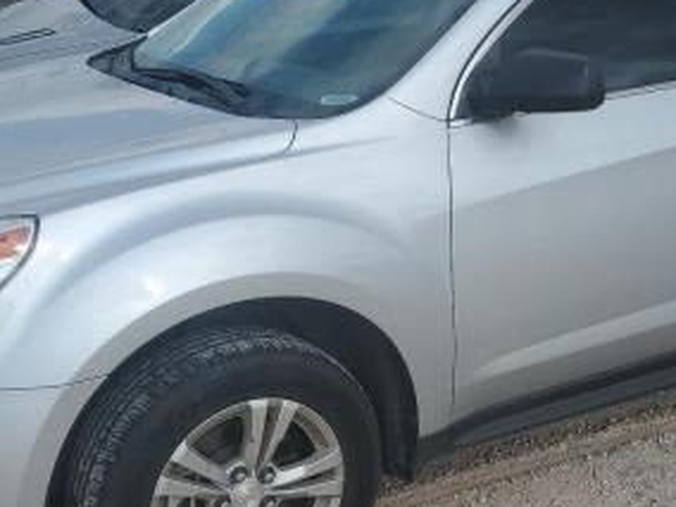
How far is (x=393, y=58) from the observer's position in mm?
3570

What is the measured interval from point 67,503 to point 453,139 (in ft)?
4.28

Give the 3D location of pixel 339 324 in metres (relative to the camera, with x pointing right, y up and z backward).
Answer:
(0.00, -0.18, -3.37)

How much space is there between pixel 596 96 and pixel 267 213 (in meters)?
0.90

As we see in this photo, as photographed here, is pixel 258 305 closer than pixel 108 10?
Yes

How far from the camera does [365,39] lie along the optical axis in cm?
373

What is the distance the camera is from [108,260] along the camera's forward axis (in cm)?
300

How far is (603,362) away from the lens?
3808mm

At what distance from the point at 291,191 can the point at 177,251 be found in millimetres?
336

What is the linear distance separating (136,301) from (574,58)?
1257 millimetres

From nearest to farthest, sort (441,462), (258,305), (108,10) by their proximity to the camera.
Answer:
(258,305), (441,462), (108,10)

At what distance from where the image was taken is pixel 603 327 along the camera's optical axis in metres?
3.75

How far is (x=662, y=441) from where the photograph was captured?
4.38 metres

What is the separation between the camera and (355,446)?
3350mm

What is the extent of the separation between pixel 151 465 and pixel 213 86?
1.22 meters

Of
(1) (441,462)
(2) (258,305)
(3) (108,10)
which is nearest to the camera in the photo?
(2) (258,305)

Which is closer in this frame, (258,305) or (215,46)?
(258,305)

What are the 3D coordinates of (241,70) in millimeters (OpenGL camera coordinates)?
(-275, 529, -3881)

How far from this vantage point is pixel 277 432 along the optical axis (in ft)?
10.6

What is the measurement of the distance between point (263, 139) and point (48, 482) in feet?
3.13

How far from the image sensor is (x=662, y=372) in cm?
400

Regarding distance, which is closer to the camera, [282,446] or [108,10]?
[282,446]

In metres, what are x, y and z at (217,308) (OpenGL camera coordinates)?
(-0.28, -0.13, -3.13)
